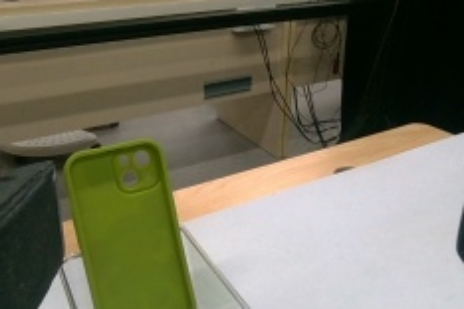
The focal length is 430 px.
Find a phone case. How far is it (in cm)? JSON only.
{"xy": [114, 175], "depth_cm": 32.8}
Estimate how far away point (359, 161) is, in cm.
64.6
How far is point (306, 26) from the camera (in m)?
1.75
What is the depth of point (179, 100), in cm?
162.9
